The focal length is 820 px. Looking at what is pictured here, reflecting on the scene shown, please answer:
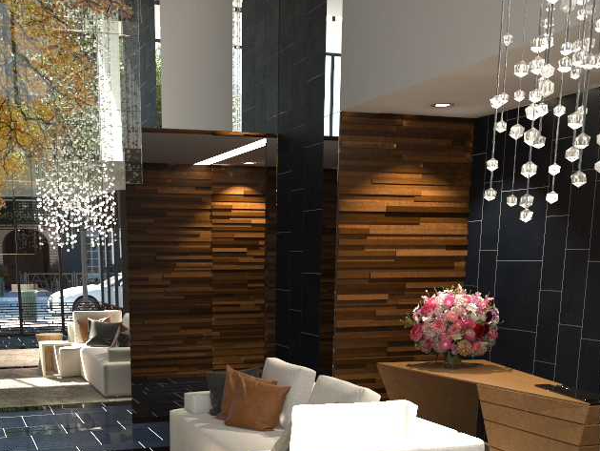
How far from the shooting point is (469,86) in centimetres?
638

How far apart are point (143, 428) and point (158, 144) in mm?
3169

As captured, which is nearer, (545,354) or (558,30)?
(558,30)

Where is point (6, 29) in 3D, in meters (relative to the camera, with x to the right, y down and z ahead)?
(-2.26, -1.47, 6.71)

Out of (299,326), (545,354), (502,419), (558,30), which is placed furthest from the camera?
(299,326)

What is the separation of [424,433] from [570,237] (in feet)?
8.77

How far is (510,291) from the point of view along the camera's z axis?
718 cm

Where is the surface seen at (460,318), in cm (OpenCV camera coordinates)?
(128, 74, 673)

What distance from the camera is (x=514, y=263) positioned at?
7154 mm

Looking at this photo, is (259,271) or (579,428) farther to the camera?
(259,271)

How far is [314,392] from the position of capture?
543cm

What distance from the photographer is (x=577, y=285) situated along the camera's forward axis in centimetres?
646

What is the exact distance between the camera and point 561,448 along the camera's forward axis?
5.25 m

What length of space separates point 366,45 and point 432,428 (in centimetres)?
340

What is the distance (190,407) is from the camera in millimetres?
6282

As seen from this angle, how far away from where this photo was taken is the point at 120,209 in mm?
7923

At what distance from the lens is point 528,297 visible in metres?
6.96

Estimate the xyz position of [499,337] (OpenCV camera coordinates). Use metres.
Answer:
(1.72, 0.96, 7.25)

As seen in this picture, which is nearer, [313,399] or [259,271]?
[313,399]

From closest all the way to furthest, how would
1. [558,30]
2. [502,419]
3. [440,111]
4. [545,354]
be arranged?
[558,30]
[502,419]
[545,354]
[440,111]

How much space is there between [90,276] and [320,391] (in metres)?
3.27

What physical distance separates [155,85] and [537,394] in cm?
457

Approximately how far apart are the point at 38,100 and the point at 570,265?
430 centimetres
